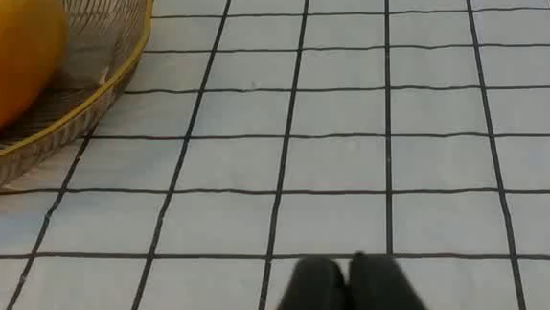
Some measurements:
**Point <270, 90> — depth? [inches] Round it.**
17 inches

**Give me the depth of point <545, 15>. [inches] Round it.**
19 inches

**I'd like the distance from the camera to point <505, 122>. [inches] Round it.**
16 inches

**Compared with point <103, 295>, is point <182, 71> closer to the camera? Reply YES or NO.**
NO

**Using depth, how far is point <505, 122> from point <103, 295>? [inches] Round it.**
8 inches

